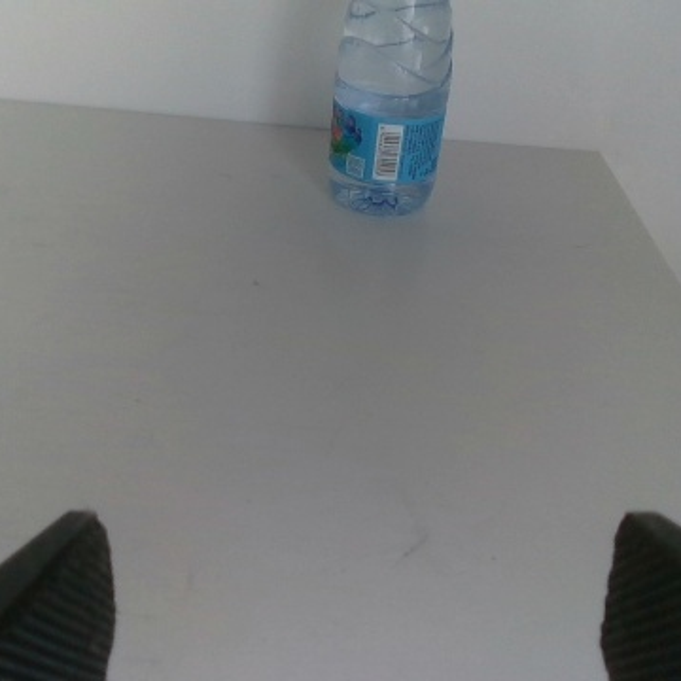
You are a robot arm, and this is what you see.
three-part fingertip move to the bottle (centimeters): right 3.2, then up 4.9, then forward 39.5
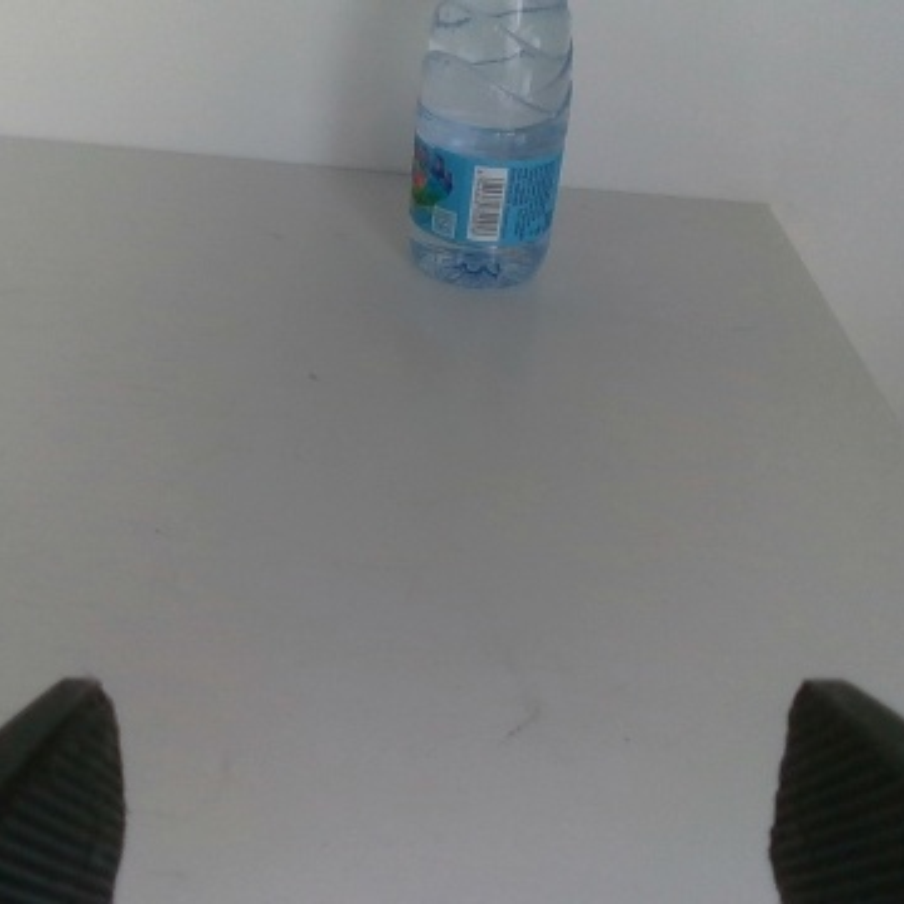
three-part fingertip move to the bottle (centimeters): right 3.2, then up 4.5, then forward 39.5
